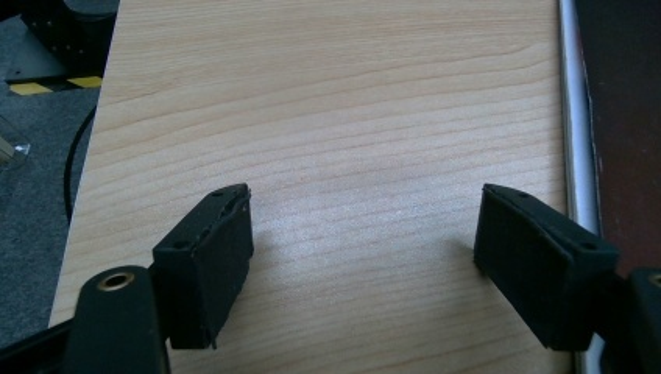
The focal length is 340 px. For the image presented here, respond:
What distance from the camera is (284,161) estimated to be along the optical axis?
0.124m

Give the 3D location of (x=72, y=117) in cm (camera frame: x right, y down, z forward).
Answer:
(-65.9, -17.8, 85.6)

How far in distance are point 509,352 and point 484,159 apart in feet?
0.210

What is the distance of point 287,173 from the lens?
12.2cm

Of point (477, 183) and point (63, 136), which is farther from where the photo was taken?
point (63, 136)

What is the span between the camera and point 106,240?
11.0cm

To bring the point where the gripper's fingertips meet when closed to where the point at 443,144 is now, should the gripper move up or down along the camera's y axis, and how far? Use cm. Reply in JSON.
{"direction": "up", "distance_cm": 2.4}

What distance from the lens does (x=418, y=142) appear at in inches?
5.02

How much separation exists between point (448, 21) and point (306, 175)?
0.357 ft

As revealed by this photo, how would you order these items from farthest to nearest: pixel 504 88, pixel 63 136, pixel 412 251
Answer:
pixel 63 136, pixel 504 88, pixel 412 251

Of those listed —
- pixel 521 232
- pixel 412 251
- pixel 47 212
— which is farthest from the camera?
pixel 47 212

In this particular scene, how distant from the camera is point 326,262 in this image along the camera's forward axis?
10.6cm

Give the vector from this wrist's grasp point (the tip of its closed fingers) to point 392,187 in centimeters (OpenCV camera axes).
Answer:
(1.2, -0.7, 0.5)

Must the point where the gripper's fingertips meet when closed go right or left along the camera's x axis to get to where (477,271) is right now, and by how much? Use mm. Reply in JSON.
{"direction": "right", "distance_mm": 36}

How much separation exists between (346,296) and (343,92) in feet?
0.269

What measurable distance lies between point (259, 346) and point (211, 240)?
0.139ft

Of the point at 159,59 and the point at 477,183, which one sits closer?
the point at 477,183

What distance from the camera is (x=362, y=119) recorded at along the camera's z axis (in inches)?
5.25

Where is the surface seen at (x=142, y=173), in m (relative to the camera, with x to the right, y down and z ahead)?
(-0.068, -0.005, 0.122)

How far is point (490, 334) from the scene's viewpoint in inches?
3.73

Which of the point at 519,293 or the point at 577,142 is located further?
the point at 577,142

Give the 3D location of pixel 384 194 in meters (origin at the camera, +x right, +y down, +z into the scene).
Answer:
(0.018, 0.002, 0.117)

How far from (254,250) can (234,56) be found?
9.2 cm

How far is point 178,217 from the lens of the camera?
114 mm

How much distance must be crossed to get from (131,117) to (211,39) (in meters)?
0.053

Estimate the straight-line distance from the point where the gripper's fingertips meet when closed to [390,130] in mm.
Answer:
37

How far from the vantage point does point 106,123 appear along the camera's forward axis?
5.30 inches
